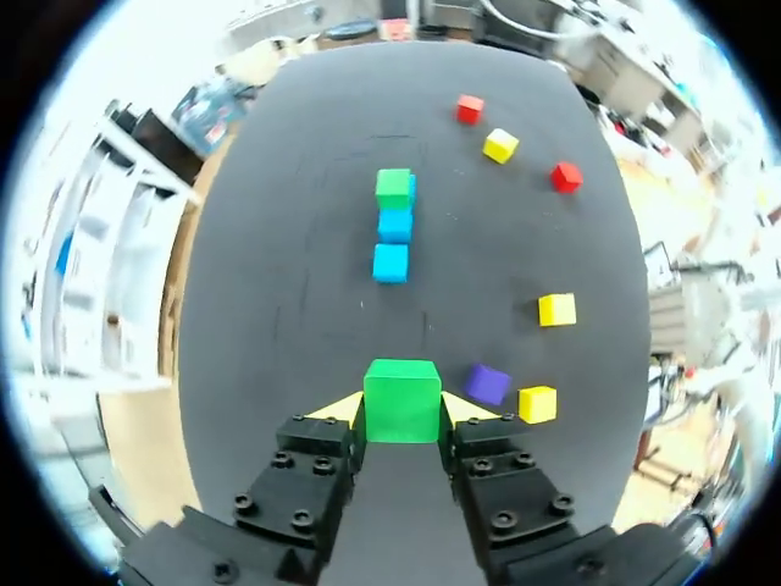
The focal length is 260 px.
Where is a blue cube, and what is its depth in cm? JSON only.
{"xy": [392, 256], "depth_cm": 24.0}
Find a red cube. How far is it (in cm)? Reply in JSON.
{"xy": [470, 106], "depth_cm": 27.1}
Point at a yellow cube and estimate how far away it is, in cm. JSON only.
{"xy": [500, 145], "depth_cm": 25.6}
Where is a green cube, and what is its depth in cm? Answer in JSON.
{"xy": [403, 390], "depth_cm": 9.8}
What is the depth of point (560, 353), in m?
0.240
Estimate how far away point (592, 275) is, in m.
0.252
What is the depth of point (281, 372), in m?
0.255
